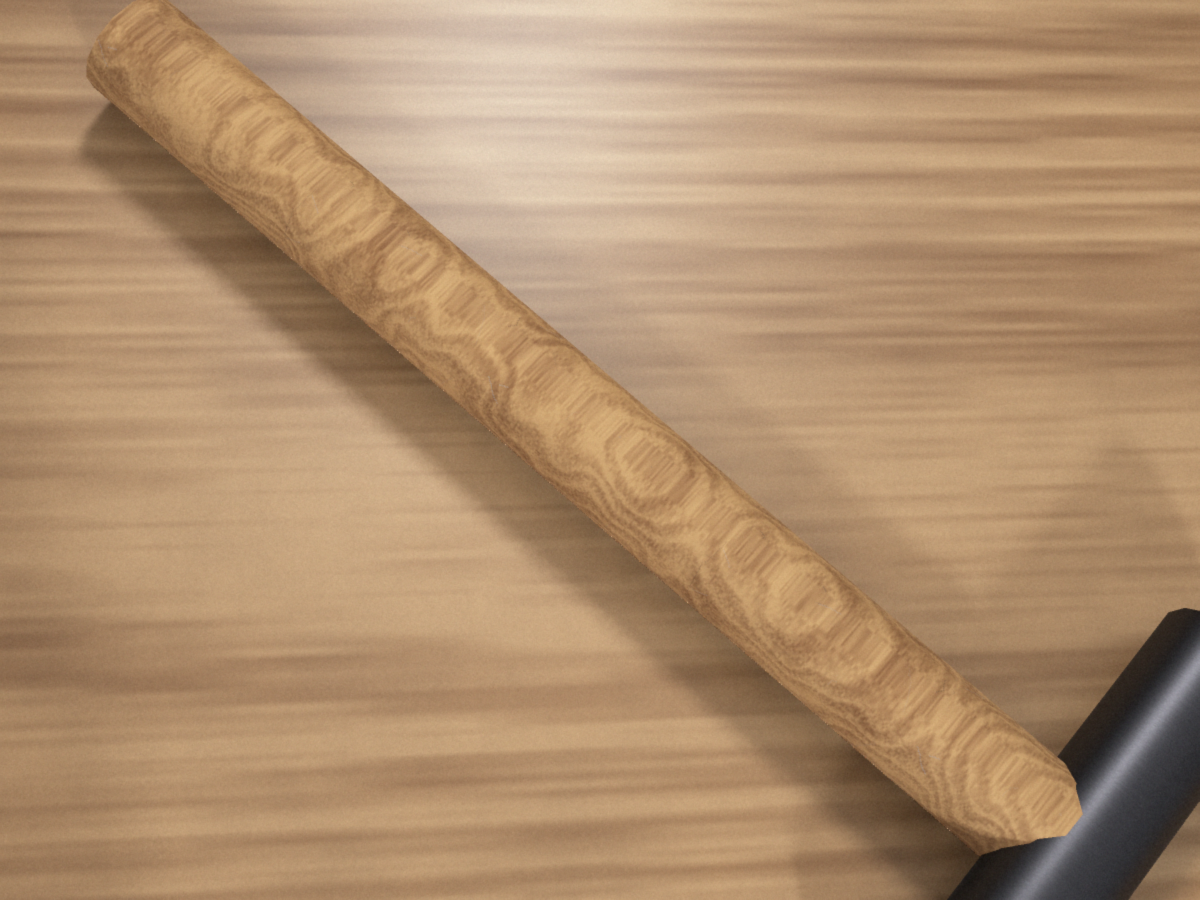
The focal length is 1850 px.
The scene depth at the spot at (640, 651) is 15 inches.
The spot at (722, 571) is at a depth of 14 inches.
Along the camera's viewing axis, the spot at (930, 660) is 14 inches out.
Measured from the camera, the spot at (43, 270) is 15 inches away.
The spot at (916, 545) lies at roughly 16 inches from the camera.
Relative to the camera, the spot at (714, 470) sits at a depth of 15 inches.
Along the camera's viewing axis, the spot at (1047, 829) is 14 inches out.
